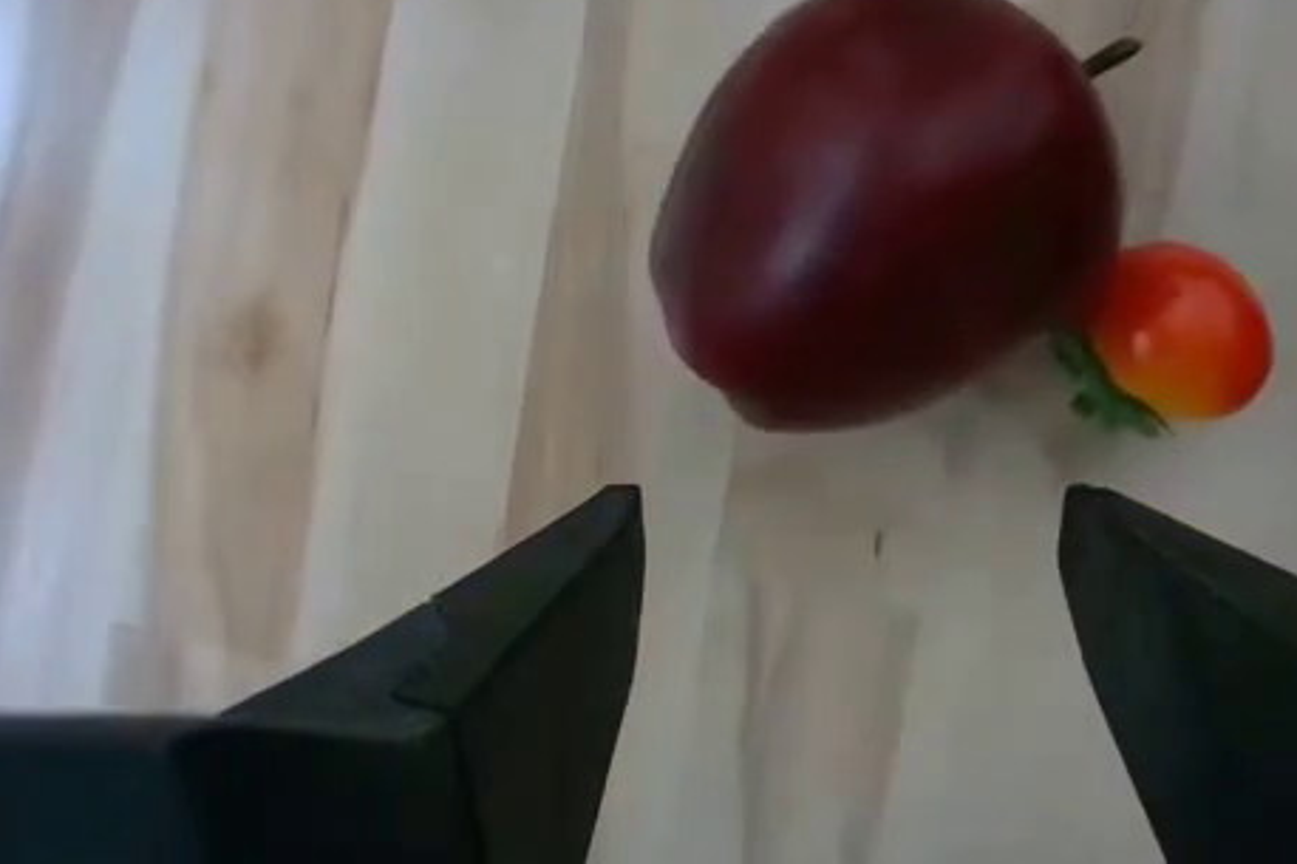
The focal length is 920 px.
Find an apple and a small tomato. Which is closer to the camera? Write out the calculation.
Apple: pixel (884, 191), depth ~ 12.5 cm
Small tomato: pixel (1182, 330), depth ~ 15.2 cm
Depths: 12.5 < 15.2
Closer to the camera: apple
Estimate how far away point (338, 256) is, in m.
0.201
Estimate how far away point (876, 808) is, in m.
0.190
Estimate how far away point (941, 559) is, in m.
0.188
